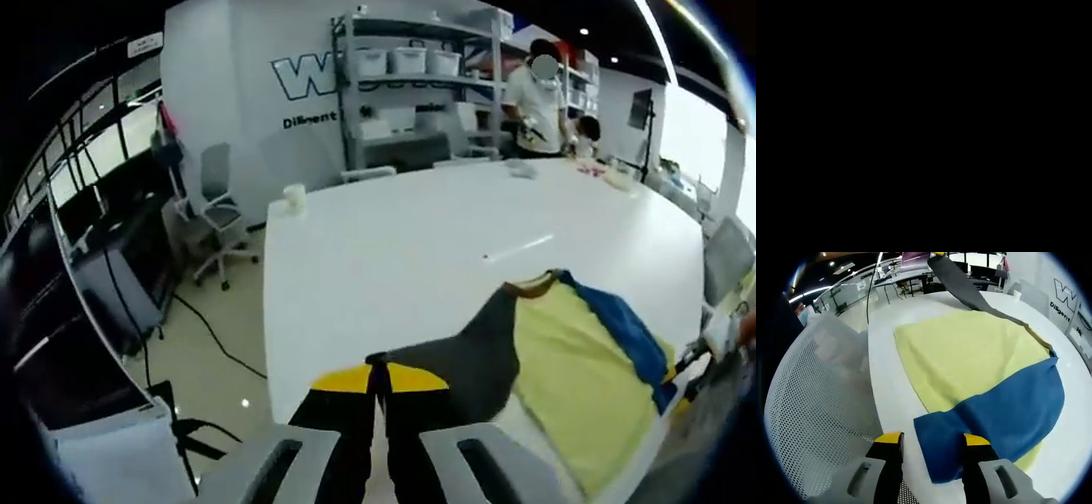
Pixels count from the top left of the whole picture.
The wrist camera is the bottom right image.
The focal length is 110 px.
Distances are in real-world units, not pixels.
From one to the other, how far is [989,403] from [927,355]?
127 millimetres

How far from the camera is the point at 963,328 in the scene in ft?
0.757

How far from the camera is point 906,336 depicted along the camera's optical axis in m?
0.230

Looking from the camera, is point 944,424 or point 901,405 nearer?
point 944,424

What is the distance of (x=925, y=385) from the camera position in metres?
0.161

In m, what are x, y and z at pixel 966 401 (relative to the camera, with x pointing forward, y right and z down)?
(0.133, 0.046, 0.023)

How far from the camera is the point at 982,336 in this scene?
0.212m

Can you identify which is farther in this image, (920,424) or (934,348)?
(934,348)

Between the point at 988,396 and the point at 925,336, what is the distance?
0.564 ft

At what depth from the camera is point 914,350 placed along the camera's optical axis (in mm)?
202

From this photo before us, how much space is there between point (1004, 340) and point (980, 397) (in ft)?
0.553

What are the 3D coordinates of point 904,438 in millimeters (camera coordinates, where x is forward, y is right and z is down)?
(125, -32, 68)

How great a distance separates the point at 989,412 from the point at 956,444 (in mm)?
55

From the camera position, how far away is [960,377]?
0.160 metres

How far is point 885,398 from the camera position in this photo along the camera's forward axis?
0.514ft

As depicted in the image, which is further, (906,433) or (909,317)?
(909,317)

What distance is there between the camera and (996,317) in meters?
0.259

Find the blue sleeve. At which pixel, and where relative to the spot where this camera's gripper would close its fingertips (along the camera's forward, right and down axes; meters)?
(997,415), offset (-0.011, 0.073, -0.016)
